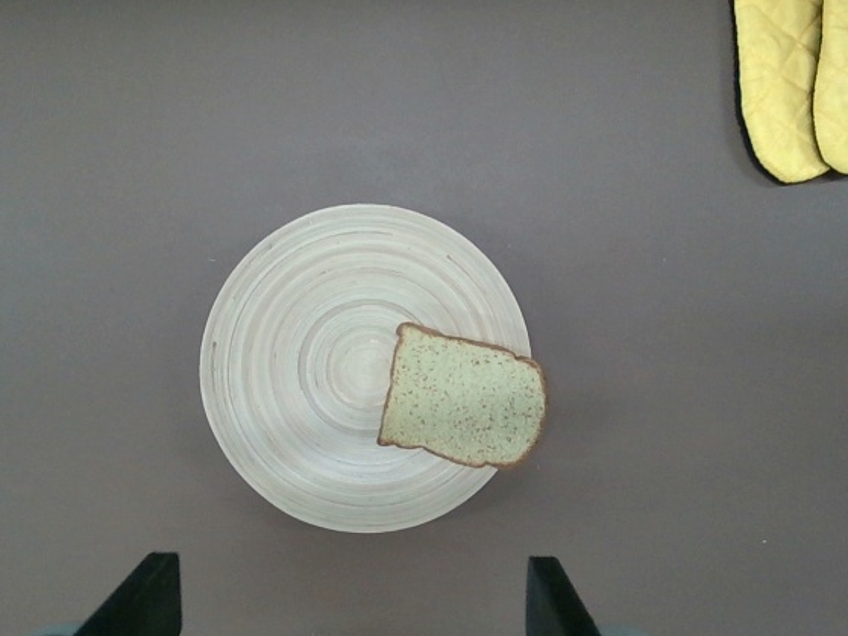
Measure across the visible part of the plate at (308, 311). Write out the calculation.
True size: about 30.0 cm
Edges: (314, 524), (404, 210)
Size in the image = sqrt((404 - 314)^2 + (524 - 210)^2) = 327 px
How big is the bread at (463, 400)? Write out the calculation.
True size: about 14.0 cm
Edges: (390, 382), (544, 420)
Size in the image = sqrt((544 - 390)^2 + (420 - 382)^2) = 159 px
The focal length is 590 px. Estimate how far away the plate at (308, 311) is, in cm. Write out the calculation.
Depth = focal length * true size / size in the image = 590 * 30.0 / 327 = 54.1 cm
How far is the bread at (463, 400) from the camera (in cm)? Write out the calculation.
Depth = focal length * true size / size in the image = 590 * 14.0 / 159 = 51.9 cm
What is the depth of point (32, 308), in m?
0.564
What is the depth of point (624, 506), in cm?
57.2
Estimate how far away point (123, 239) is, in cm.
55.6
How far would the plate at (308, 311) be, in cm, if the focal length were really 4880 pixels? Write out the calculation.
Depth = focal length * true size / size in the image = 4880 * 30.0 / 327 = 447.7 cm
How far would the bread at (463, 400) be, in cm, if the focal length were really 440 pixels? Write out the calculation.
Depth = focal length * true size / size in the image = 440 * 14.0 / 159 = 38.7 cm
